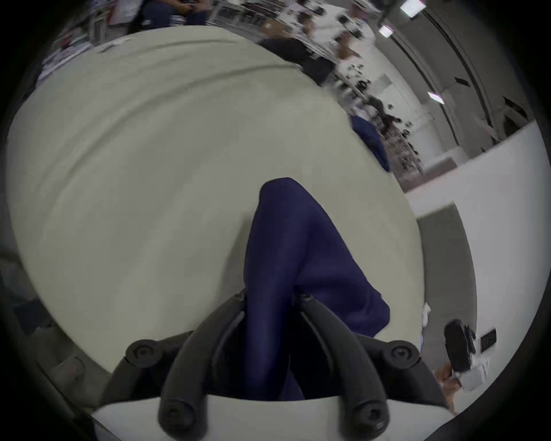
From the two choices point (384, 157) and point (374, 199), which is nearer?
point (374, 199)

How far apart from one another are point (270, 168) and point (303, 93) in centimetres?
46.7

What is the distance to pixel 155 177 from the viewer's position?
14.5 cm

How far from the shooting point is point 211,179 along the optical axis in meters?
0.183

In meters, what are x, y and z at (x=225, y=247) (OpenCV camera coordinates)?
(-0.053, 0.028, 0.164)

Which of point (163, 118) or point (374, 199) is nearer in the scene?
point (163, 118)

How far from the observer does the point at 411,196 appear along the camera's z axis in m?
1.315

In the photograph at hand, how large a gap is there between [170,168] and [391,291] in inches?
20.95

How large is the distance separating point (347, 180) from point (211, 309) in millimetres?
384

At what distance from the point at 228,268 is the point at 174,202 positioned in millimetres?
89

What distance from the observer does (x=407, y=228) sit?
0.618 m

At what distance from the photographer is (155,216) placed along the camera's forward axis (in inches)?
5.25

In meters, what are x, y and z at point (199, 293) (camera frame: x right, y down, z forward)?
(-0.072, 0.069, 0.135)

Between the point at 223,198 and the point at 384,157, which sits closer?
the point at 223,198

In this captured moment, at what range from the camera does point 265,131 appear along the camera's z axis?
10.56 inches

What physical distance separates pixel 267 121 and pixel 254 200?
188mm

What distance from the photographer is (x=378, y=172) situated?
59.3 cm

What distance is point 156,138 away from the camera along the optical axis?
0.512 feet

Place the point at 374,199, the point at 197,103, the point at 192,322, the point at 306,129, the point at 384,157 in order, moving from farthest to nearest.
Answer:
the point at 384,157, the point at 374,199, the point at 306,129, the point at 197,103, the point at 192,322

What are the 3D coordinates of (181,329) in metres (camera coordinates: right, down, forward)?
(-0.088, 0.101, 0.113)

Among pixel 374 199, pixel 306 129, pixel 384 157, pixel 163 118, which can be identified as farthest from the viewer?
pixel 384 157

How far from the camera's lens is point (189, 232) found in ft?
0.490

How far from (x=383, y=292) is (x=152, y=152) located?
0.506 meters
